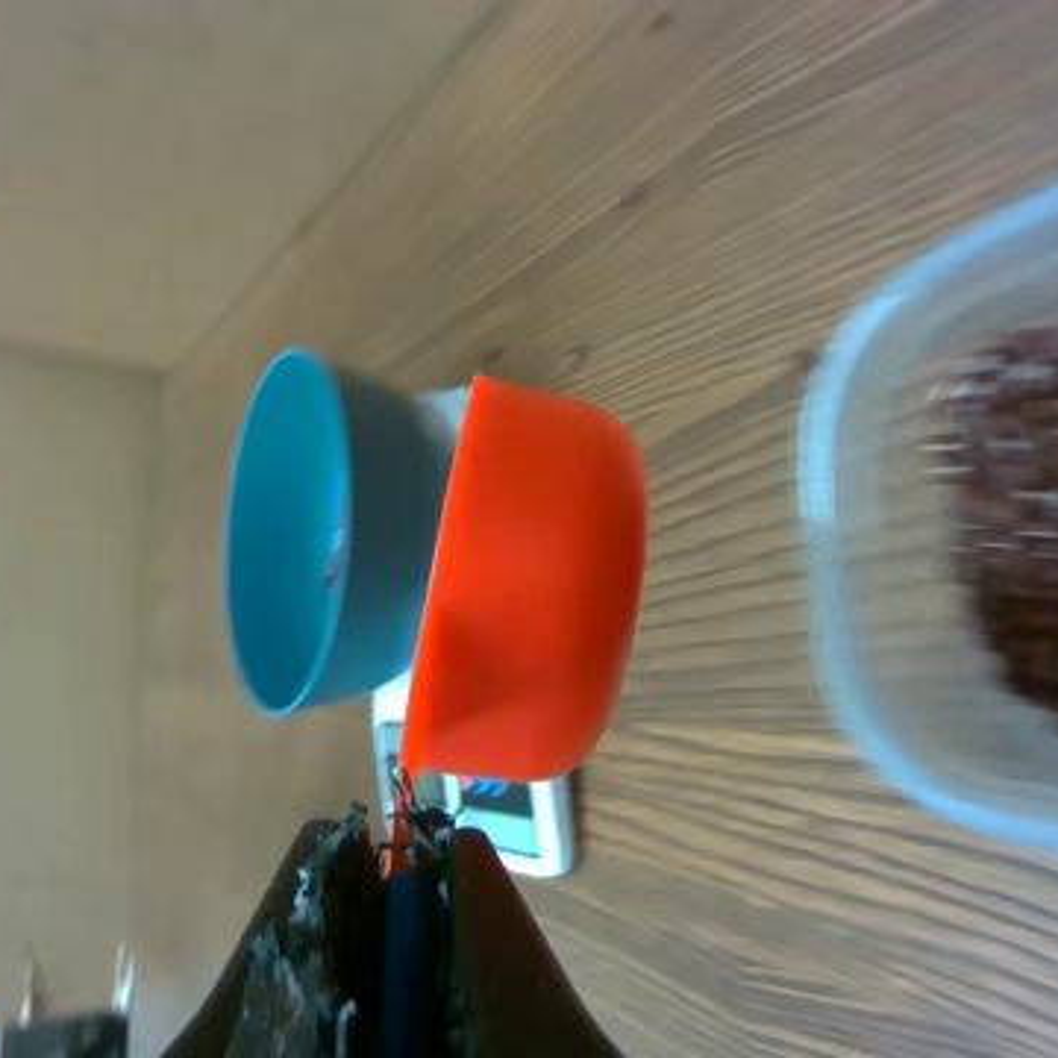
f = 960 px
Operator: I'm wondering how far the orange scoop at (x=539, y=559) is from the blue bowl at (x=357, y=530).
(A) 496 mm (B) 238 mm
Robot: (B)
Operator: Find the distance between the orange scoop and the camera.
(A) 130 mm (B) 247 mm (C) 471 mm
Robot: (A)
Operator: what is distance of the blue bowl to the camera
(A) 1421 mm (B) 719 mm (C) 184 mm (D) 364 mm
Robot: (D)
